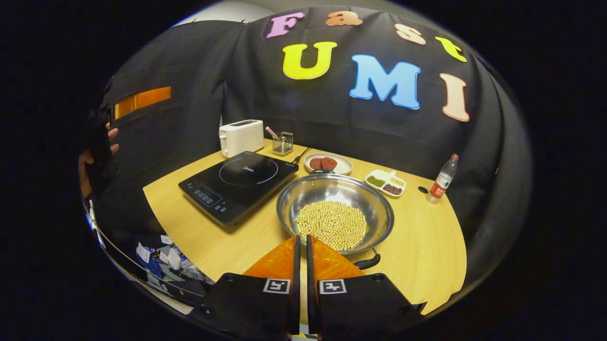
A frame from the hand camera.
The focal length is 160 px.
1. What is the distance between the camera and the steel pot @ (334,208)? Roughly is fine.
393mm or so.
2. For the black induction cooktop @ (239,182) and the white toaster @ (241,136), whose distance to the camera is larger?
The white toaster is further away.
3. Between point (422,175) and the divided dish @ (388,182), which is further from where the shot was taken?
Point (422,175) is the more distant one.
